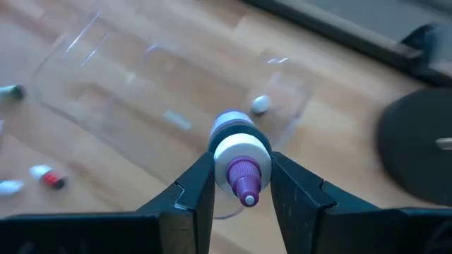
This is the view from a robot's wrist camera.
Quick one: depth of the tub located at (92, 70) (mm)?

about 354 millimeters

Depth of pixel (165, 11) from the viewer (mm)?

about 375 millimeters

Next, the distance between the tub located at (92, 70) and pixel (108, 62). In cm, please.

about 2.7 centimeters

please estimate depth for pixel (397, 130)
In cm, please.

about 29.1 centimeters

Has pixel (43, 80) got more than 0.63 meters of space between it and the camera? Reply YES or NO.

NO

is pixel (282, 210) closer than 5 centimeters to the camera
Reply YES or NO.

NO

